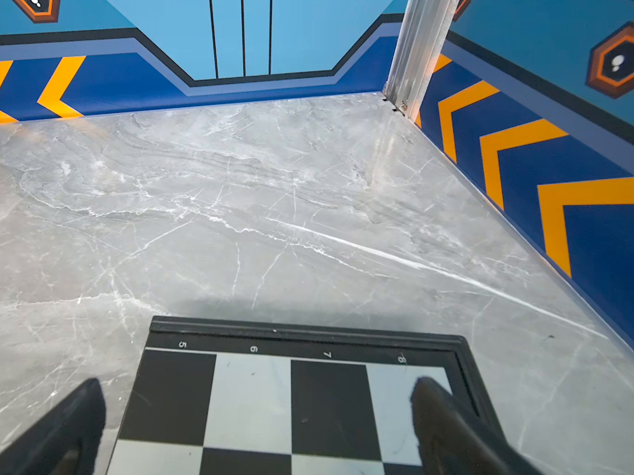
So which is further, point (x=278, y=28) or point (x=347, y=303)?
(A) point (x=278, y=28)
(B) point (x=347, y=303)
A
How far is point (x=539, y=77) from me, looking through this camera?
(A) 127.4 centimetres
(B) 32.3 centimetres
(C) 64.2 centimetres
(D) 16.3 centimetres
B
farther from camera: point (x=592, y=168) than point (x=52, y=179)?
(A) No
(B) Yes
B
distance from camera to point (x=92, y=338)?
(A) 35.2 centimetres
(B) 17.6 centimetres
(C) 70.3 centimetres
B
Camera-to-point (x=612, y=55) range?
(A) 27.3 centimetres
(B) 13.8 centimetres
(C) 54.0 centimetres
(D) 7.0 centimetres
A
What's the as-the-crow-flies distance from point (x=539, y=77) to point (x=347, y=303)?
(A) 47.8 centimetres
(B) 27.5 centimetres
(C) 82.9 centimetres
B
